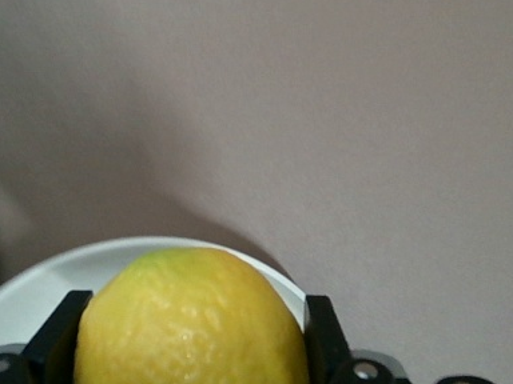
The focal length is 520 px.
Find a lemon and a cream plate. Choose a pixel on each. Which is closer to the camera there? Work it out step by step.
Lemon: pixel (193, 363), depth ≈ 11.4 cm
Cream plate: pixel (18, 307), depth ≈ 21.1 cm
Compare the depths: 11.4 < 21.1
Answer: lemon
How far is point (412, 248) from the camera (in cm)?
26.0
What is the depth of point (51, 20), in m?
0.229
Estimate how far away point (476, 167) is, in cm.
26.4
